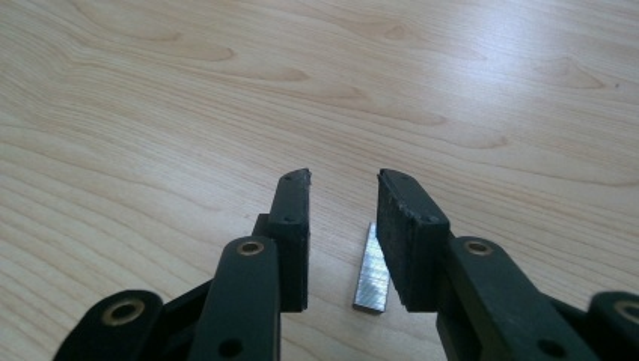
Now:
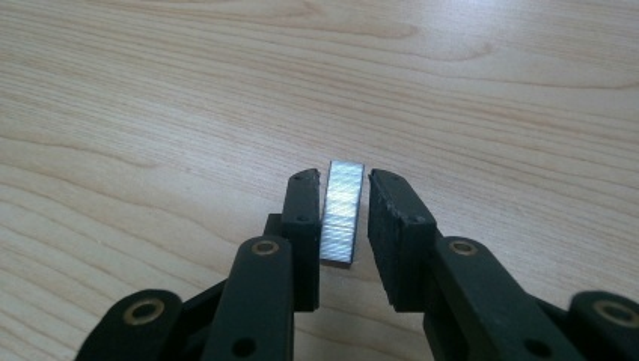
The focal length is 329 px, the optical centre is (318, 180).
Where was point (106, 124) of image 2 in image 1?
[182, 170]
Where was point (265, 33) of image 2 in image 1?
[320, 110]
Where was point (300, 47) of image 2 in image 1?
[348, 124]
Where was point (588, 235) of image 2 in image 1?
hidden
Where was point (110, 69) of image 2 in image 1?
[191, 126]
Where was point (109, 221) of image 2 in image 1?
[176, 253]
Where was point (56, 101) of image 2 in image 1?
[144, 147]
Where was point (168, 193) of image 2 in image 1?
[228, 234]
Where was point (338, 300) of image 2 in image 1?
[368, 344]
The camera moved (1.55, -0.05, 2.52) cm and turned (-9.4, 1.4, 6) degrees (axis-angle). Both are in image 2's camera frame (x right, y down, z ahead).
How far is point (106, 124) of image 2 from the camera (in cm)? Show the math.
Match in image 1: (182, 170)
Lens distortion: small
With the camera's turn undone = (182, 170) rotated by (9.4, -1.4, -6) degrees = (167, 130)
Disparity in x = 167 - 106 = 61 px
Pixels from centre = 167 - 318 = -151 px
Depth = (focal length * move right - pixels from centre * move ahead) / disparity = (329 * 1.55 - (-151) * 2.52) / 61 = (509.95 - (-380.52)) / 61 = 890.47 / 61 = 14.6 cm
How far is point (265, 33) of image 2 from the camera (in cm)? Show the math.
Match in image 1: (320, 110)
Lens distortion: small
With the camera's turn undone = (320, 110) rotated by (9.4, -1.4, -6) degrees = (301, 52)
Disparity in x = 301 - 265 = 36 px
Pixels from centre = 301 - 318 = -17 px
Depth = (focal length * move right - pixels from centre * move ahead) / disparity = (329 * 1.55 - (-17) * 2.52) / 36 = (509.95 - (-42.84)) / 36 = 552.79 / 36 = 15.4 cm
